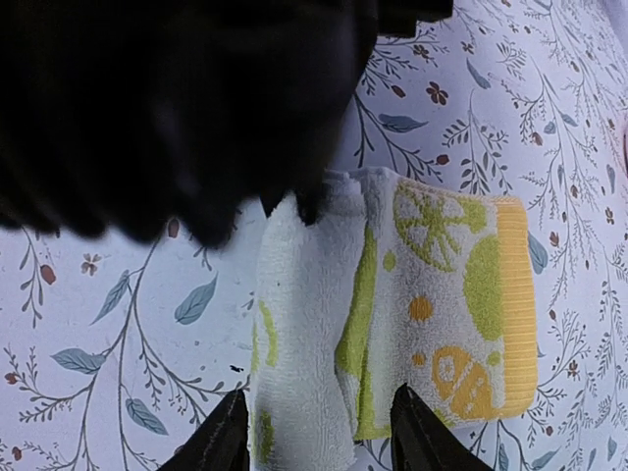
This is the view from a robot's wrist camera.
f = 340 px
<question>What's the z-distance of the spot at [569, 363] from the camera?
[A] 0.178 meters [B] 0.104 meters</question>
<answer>A</answer>
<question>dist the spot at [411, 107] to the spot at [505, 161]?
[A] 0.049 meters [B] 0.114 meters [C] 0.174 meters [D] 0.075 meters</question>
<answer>D</answer>
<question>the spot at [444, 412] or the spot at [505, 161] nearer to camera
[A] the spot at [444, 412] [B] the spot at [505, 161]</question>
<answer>A</answer>
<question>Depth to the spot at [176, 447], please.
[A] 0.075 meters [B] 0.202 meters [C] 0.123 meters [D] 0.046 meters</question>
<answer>C</answer>
